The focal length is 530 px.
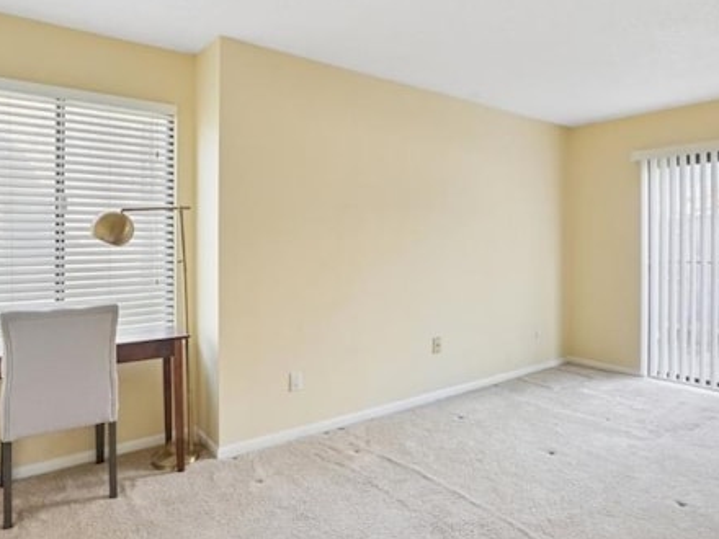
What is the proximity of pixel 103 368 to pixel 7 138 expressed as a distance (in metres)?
1.36

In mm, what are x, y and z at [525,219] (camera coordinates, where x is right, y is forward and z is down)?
(1604, 4929, -479)

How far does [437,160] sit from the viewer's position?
421cm

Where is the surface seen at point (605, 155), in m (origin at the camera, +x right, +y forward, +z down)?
(2.43, 4.98, -1.12)

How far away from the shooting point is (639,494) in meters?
2.53

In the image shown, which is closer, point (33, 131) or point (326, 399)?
point (33, 131)

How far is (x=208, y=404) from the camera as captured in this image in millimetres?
3368

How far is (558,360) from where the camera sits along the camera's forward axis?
5.28 metres

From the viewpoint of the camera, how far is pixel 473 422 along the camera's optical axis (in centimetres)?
367

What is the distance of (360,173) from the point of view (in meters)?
3.74

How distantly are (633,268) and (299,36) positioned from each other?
3610mm

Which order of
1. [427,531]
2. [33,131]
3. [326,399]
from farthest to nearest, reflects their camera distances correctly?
[326,399] > [33,131] > [427,531]

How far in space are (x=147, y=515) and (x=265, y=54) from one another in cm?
263

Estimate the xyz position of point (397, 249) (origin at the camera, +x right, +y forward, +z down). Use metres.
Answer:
(0.30, 3.97, -0.15)

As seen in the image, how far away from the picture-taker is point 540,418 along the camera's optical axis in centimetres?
369

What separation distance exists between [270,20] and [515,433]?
115 inches

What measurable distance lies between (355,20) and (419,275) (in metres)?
1.92

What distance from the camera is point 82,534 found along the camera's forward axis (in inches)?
94.7

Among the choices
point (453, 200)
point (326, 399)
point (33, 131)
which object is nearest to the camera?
point (33, 131)

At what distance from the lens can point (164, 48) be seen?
3.40m

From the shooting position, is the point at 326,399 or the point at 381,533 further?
the point at 326,399

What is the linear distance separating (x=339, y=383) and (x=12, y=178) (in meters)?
2.23

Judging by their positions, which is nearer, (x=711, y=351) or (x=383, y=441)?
(x=383, y=441)
